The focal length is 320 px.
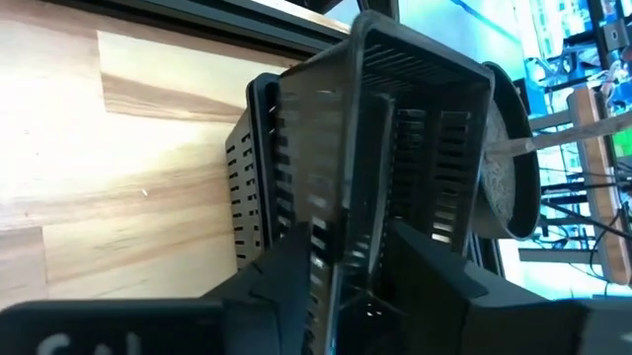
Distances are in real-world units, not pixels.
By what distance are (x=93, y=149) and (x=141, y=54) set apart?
0.053 meters

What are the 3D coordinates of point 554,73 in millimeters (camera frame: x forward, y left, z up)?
(2931, -2178, 996)

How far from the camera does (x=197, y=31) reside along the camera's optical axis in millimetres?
173

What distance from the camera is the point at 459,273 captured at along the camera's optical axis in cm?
6.8

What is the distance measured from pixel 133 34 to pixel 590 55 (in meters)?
3.700

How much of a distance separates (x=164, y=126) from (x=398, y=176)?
12.3 centimetres

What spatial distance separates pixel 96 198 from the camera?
0.438 ft

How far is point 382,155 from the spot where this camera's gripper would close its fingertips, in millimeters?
73

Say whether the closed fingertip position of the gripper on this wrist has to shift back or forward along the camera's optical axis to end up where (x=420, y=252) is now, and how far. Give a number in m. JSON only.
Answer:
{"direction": "back", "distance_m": 0.030}

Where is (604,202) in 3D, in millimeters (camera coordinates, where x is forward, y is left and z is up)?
(1208, -1090, -83)

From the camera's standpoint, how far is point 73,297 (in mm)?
123

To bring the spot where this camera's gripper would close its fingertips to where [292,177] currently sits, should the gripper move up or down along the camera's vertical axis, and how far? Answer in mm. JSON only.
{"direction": "up", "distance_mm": 20}

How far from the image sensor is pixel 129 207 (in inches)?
5.56

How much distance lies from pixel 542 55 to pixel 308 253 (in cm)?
383.4

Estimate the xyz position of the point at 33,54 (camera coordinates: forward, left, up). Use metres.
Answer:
(0.127, 0.115, 0.051)

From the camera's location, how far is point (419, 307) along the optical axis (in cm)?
7.9

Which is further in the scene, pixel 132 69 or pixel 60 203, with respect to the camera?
pixel 132 69

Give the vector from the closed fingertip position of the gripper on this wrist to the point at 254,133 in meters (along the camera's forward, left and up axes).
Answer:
(0.020, 0.036, 0.038)

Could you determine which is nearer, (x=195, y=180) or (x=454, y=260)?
(x=454, y=260)

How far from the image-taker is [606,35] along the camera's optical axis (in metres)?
2.652

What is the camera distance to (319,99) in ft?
0.319

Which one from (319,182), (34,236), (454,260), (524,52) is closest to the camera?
(454,260)

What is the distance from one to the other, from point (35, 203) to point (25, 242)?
0.047 feet

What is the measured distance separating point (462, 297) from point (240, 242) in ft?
0.398

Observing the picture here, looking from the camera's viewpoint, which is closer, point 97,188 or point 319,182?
point 319,182

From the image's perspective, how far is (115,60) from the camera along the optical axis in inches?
5.78

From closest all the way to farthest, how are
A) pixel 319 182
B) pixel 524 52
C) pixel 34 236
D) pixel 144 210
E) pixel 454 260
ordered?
pixel 454 260
pixel 319 182
pixel 34 236
pixel 144 210
pixel 524 52
